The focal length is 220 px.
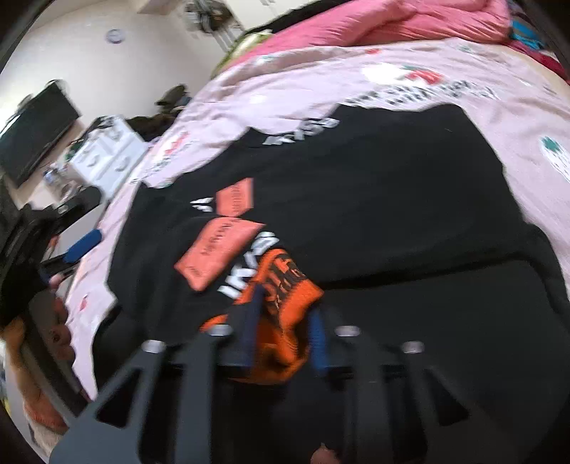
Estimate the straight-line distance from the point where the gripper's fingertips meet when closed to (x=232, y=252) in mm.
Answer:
54

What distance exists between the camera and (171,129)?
0.65m

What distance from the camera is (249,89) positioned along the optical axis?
0.46 m

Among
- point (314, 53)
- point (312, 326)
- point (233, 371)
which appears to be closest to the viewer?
point (233, 371)

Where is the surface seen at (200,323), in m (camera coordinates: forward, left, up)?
(0.142, 0.061, -0.064)

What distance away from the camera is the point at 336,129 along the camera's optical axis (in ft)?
0.71

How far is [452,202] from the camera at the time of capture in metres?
0.11

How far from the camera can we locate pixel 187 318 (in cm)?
15.0

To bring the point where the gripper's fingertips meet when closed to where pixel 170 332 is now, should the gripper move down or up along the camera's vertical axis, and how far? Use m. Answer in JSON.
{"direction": "down", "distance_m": 0.042}

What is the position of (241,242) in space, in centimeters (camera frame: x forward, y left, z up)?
(16.0, 3.1, -0.6)

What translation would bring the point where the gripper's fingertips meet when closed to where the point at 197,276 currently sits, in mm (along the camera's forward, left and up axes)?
(28, 67, 4)

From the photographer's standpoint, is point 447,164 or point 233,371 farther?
point 447,164

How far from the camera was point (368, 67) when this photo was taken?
1.055ft

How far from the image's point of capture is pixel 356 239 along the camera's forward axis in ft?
0.42

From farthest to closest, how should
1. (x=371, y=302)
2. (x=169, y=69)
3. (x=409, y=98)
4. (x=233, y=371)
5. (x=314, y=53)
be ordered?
(x=169, y=69)
(x=314, y=53)
(x=409, y=98)
(x=371, y=302)
(x=233, y=371)

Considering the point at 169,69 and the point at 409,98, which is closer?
the point at 409,98

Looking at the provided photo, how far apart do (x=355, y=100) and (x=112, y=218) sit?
571 millimetres

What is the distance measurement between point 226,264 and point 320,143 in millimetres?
153

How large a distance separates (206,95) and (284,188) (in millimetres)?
581

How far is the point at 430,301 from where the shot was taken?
94mm

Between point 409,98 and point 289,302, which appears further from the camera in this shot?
point 409,98

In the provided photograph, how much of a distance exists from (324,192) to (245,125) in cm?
23.8

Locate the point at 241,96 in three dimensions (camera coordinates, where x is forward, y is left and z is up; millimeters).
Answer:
(454, 104, 338)

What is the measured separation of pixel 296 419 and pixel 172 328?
11.8 cm

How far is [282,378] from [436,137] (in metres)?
0.20

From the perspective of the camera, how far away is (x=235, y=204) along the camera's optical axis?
0.21 meters

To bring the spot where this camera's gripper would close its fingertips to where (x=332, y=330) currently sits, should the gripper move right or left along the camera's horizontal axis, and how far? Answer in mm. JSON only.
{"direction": "right", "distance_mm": 18}
